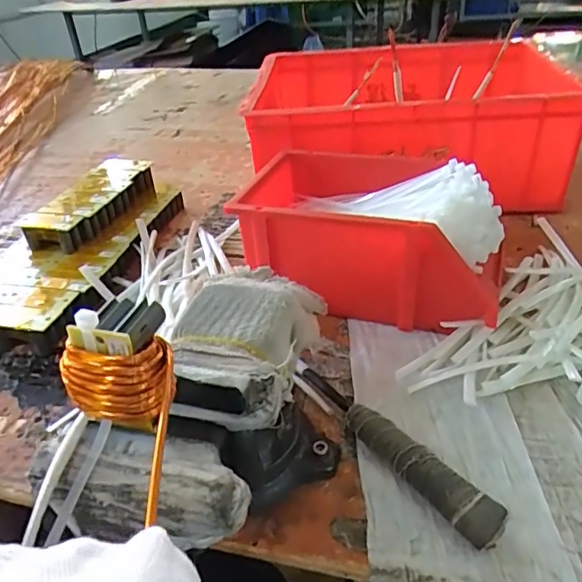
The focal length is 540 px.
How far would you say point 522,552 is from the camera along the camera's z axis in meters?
0.329

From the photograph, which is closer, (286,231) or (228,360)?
(228,360)

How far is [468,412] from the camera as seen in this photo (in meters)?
0.416

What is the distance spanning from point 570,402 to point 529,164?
13.28 inches

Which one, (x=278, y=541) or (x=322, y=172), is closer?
(x=278, y=541)

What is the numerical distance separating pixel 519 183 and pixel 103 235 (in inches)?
20.04

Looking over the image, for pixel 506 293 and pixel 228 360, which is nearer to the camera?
pixel 228 360

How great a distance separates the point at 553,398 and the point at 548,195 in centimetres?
33.9

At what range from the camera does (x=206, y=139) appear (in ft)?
3.309

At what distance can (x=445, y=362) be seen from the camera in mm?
456

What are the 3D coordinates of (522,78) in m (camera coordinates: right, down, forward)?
(0.360, -0.332, 0.837)

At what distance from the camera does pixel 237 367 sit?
0.304m

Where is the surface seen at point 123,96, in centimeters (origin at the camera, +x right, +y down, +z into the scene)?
(-39.7, -46.0, 126.8)

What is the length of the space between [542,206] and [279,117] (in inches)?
13.74

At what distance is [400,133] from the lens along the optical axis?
636 mm

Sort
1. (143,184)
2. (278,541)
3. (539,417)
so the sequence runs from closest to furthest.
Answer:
(278,541) < (539,417) < (143,184)

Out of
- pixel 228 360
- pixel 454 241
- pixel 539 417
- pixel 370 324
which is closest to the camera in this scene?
pixel 228 360

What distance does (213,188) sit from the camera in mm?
822

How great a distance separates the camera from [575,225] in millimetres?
653

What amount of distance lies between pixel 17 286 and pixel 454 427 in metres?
0.447

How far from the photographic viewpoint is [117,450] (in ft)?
0.860

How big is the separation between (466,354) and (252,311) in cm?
20.2

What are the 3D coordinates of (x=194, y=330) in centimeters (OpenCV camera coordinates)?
(-6.4, 2.6, 35.6)
